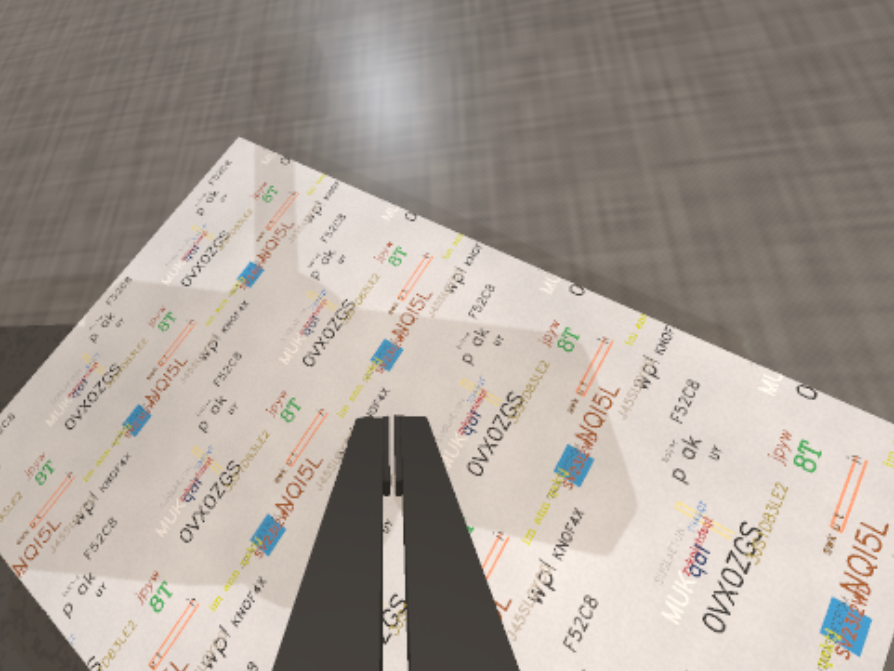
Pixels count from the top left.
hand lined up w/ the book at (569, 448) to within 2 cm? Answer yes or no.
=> no
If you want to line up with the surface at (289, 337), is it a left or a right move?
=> left
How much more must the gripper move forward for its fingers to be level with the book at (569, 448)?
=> 0.5 cm
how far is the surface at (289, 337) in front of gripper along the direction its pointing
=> 4.8 cm
